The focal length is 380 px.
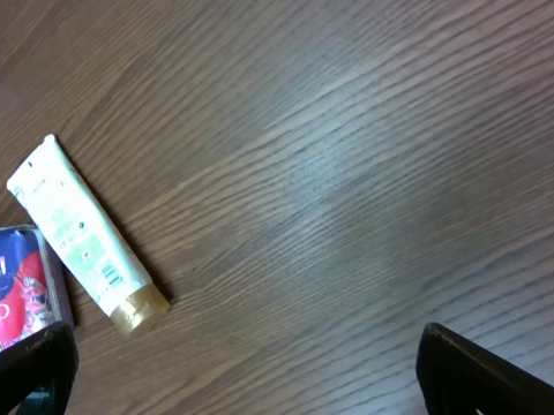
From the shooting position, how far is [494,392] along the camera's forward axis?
0.071 metres

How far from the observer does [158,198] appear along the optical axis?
13.42 inches

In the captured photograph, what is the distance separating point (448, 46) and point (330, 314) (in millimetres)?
218

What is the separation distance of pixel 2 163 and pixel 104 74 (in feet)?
0.538

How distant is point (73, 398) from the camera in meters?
0.394

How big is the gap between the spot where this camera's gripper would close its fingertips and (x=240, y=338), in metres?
0.255

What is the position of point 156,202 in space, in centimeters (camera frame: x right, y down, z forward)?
(-11.3, -0.5, 34.1)

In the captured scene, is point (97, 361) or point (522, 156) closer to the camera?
point (522, 156)

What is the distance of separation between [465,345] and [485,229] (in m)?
0.223

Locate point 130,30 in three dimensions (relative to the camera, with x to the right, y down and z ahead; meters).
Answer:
(-0.134, -0.163, 0.330)

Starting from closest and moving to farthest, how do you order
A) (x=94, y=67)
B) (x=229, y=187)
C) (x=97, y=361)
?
(x=229, y=187) < (x=94, y=67) < (x=97, y=361)

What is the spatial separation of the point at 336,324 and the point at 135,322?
169 millimetres

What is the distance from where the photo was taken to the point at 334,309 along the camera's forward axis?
0.310 m

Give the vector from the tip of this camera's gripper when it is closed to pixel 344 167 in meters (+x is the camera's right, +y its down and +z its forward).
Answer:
(0.060, -0.065, 0.202)

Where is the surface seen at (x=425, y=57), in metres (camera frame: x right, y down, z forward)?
(0.105, -0.107, 0.275)

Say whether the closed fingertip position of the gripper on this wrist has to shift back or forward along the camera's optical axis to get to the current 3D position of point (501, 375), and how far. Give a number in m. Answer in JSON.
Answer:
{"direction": "back", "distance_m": 0.024}

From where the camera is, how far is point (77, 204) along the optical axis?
332mm

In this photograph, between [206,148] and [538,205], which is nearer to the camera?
[538,205]

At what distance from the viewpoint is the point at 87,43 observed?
343 millimetres

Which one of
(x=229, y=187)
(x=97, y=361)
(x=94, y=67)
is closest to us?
(x=229, y=187)

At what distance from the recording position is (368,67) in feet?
0.934

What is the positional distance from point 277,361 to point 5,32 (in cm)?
43.0

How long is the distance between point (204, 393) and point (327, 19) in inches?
13.55

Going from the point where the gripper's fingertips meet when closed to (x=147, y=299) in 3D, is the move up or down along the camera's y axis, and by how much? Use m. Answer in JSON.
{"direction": "down", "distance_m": 0.046}

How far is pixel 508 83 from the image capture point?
0.264 meters

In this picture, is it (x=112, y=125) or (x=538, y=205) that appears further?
(x=112, y=125)

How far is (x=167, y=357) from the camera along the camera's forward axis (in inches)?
14.04
